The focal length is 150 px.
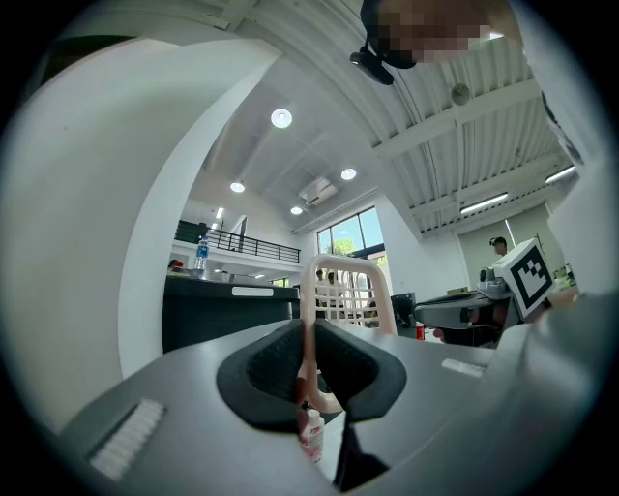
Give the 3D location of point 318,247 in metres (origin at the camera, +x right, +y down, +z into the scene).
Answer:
(0.423, -0.035, 7.008)

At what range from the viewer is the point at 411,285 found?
3957 mm

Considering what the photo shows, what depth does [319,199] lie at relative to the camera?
5888 mm

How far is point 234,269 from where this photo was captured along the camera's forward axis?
5.375 meters

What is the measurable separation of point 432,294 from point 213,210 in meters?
7.955

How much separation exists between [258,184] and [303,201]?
2.023 metres

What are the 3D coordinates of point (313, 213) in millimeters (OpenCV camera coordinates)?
(184, -1611, 6688)

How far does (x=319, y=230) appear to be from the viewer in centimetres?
705.1

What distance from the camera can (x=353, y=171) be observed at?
4.397 meters

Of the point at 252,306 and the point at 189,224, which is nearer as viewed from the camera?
the point at 252,306

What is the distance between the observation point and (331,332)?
0.087 meters

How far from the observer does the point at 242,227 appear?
5709 millimetres

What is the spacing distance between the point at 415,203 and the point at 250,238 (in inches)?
220.06

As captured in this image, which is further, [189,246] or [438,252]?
[189,246]

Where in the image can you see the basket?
[348, 291]

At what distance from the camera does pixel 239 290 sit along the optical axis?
0.341 metres

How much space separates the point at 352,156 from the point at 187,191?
1623mm

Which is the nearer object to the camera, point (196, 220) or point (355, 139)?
point (355, 139)
